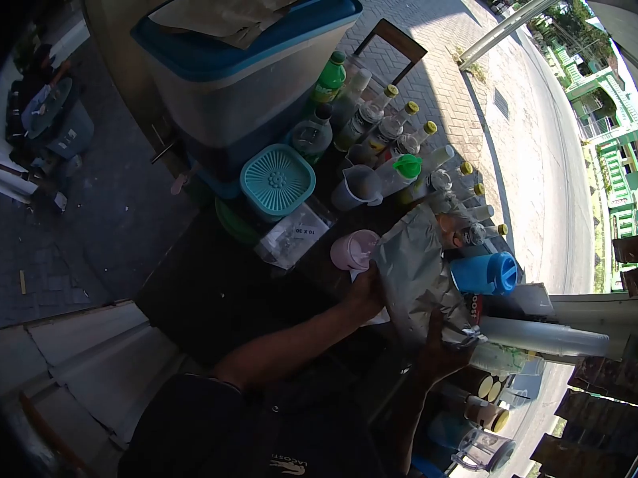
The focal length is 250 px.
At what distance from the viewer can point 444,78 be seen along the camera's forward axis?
7.306ft

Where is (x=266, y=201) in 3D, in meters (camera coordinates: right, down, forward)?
(-0.103, -0.073, 0.472)

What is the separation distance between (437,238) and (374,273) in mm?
140

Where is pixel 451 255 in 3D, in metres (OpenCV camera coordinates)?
(0.466, 0.059, 0.779)

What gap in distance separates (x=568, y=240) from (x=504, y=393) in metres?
4.211

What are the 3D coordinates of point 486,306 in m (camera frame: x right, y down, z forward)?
(0.702, 0.290, 0.837)

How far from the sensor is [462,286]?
638 mm

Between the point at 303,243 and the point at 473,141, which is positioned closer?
the point at 303,243

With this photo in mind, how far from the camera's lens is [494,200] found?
2138 mm

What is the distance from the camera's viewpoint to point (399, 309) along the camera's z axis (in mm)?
388

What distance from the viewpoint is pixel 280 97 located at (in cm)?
31.3

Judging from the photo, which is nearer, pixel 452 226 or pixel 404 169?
pixel 404 169

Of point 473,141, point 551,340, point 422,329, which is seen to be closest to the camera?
point 422,329

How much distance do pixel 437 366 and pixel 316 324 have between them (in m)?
0.200

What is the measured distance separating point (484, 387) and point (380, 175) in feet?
2.584

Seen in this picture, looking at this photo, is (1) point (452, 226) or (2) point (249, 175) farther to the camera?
(1) point (452, 226)

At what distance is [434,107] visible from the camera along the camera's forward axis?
204.1cm

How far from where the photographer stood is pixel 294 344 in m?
0.333

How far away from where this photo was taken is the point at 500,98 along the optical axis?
2610 millimetres

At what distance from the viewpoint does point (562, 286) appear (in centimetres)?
230.9

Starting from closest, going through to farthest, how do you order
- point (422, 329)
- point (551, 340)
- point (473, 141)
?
point (422, 329) → point (551, 340) → point (473, 141)

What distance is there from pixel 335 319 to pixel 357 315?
1.83 inches

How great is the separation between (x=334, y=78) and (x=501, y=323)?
87.3cm
